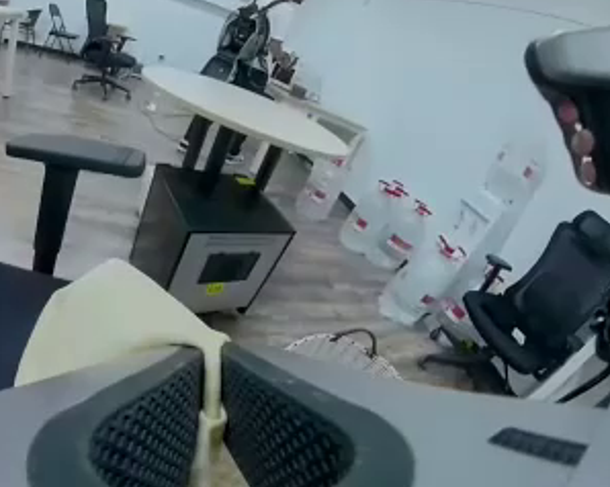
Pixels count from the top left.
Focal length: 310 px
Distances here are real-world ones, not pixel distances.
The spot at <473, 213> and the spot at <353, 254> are 3.2 ft apart.
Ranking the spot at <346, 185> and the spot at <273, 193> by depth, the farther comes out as the spot at <346, 185>.
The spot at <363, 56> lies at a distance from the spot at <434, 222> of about 7.5 ft.
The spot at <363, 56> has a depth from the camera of 11.6 ft.
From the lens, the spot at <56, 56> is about 10.9 ft away.
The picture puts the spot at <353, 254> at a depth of 8.7 ft.
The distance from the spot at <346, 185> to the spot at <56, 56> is 16.4 ft.
